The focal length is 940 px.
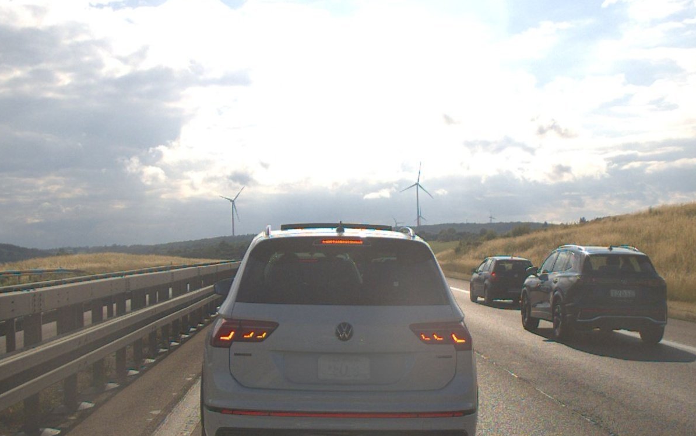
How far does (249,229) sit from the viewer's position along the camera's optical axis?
5524 mm

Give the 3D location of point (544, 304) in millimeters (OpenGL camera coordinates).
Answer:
(3329, -1401, -16040)

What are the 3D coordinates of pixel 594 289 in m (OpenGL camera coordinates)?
(4.17, -1.15, -16.00)

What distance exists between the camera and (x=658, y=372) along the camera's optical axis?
12253 mm

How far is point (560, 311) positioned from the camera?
16.9 meters

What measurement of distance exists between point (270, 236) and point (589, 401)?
5003 millimetres

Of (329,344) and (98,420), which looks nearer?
(329,344)

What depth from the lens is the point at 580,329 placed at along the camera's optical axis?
54.4 feet

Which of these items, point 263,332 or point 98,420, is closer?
point 263,332

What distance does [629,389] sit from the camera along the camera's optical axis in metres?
10.6

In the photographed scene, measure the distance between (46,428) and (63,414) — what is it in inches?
24.4

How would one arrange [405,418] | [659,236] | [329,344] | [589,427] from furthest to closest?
[659,236], [589,427], [329,344], [405,418]

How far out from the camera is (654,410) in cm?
921

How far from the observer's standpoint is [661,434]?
8.02 meters

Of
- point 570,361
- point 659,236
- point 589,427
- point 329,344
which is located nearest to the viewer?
point 329,344

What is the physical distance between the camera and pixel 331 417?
5.42 meters

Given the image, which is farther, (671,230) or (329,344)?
(671,230)

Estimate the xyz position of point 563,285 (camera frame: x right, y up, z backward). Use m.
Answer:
(3.65, -1.09, -16.04)

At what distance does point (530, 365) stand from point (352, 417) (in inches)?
309

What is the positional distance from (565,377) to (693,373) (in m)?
1.91

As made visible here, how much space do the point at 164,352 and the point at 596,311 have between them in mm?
7162

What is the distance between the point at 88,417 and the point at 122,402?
757 mm

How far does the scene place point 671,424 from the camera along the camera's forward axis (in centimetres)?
839
